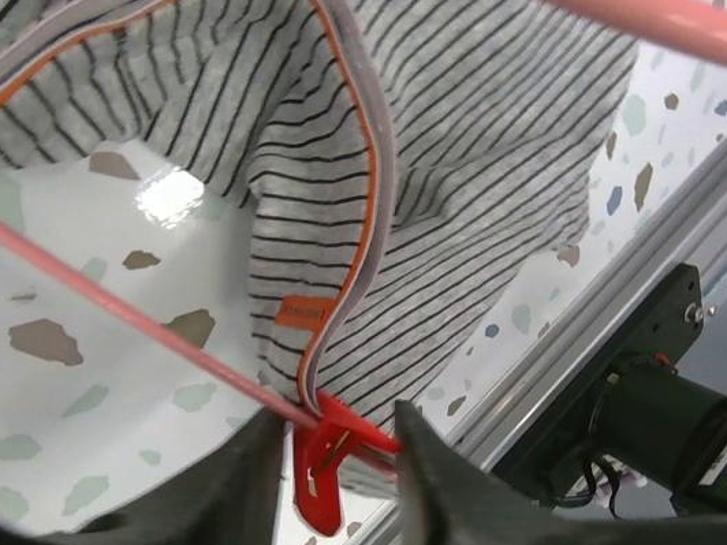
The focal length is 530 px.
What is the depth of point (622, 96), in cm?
21.3
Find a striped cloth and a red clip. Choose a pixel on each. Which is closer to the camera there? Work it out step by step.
Striped cloth: pixel (500, 88), depth ≈ 18.8 cm
Red clip: pixel (321, 450), depth ≈ 14.4 cm
Depths: 14.4 < 18.8
Closer to the camera: red clip
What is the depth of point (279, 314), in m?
0.162
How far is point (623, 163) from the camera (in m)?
0.282
